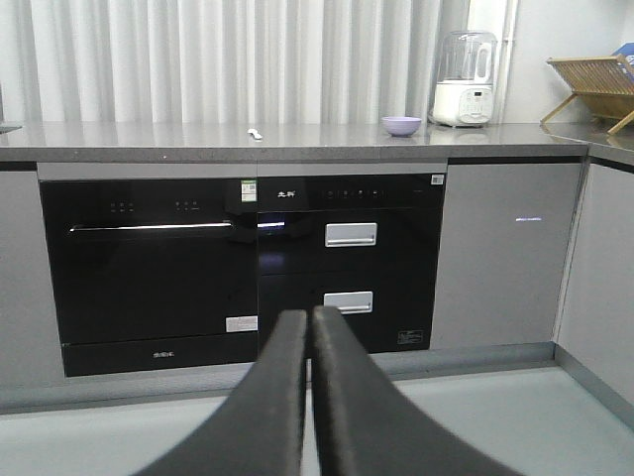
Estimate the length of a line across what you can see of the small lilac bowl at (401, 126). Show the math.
True size ≈ 11.4 cm
Edge pixels: (383, 126), (419, 126)
Size in pixels = 419 − 383 = 36 px
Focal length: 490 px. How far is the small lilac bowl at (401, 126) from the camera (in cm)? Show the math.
Depth = focal length × true size ÷ size in pixels = 490 × 11.4 ÷ 36 = 155.2 cm
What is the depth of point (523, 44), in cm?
204.3
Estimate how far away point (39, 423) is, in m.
1.465
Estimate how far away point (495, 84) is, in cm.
206.7
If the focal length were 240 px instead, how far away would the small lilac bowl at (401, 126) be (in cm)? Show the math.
Depth = focal length × true size ÷ size in pixels = 240 × 11.4 ÷ 36 = 76.0 cm
